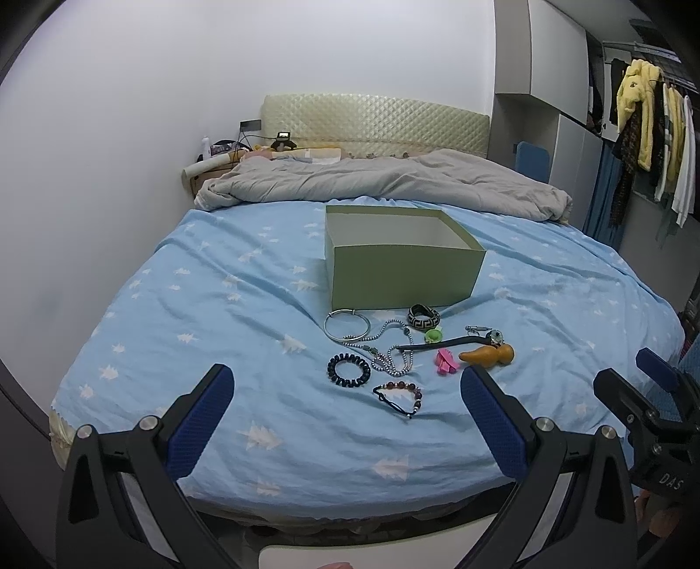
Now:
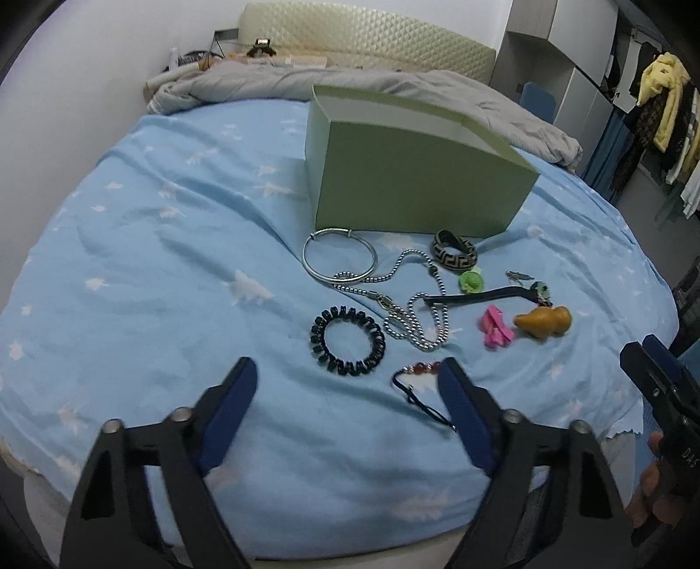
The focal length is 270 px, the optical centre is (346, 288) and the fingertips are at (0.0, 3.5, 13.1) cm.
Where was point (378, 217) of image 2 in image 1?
[371, 301]
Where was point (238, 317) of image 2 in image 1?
[286, 359]
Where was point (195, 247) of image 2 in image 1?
[256, 320]
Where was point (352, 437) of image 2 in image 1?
[348, 418]
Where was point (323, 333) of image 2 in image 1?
[335, 367]
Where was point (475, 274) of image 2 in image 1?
[436, 331]
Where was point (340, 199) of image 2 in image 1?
[346, 292]
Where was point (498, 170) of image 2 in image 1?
[457, 258]
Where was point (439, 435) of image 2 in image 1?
[400, 421]
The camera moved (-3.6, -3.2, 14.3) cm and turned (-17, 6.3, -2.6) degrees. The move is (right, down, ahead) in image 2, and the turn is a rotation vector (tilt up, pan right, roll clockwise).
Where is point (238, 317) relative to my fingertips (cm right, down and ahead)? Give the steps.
Same point in image 1: (286, 359)
Lens distortion: too large to triangulate
Depth by eye ≈ 17.6 cm
Right of the camera ≈ -7.5 cm
Down from the camera ≈ 2.0 cm
Offset = (right, down, depth) − fingertips = (-7.5, 2.0, 17.6) − (0.0, 3.5, 13.1) = (-7.5, -1.5, 4.5) cm
Between the fingers? no
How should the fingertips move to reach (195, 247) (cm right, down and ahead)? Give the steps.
Same point in image 1: (256, 320)
Lens distortion: too large to triangulate
Depth by eye ≈ 20.9 cm
Right of the camera ≈ -13.3 cm
Down from the camera ≈ -3.6 cm
Offset = (right, down, depth) − fingertips = (-13.3, -3.6, 20.9) − (0.0, 3.5, 13.1) = (-13.3, -7.1, 7.8) cm
Between the fingers? no
